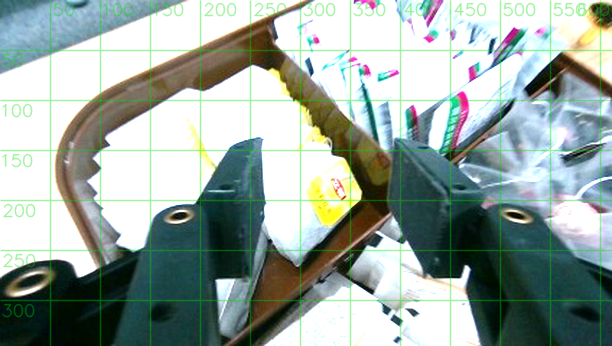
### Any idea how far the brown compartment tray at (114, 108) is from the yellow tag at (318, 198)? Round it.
Close to 11 centimeters.

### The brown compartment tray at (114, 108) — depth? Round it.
15 centimeters or so.

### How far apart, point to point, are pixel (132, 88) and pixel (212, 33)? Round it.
About 13 centimeters.

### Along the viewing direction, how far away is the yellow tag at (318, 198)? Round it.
It's 17 centimeters away.

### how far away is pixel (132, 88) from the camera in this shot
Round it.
16 centimeters.

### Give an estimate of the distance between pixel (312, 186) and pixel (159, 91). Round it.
Approximately 10 centimeters.

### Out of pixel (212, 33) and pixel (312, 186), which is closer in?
Pretty sure it's pixel (312, 186).

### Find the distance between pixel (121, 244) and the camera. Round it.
Roughly 14 centimeters from the viewpoint.

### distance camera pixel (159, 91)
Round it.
Close to 17 centimeters.

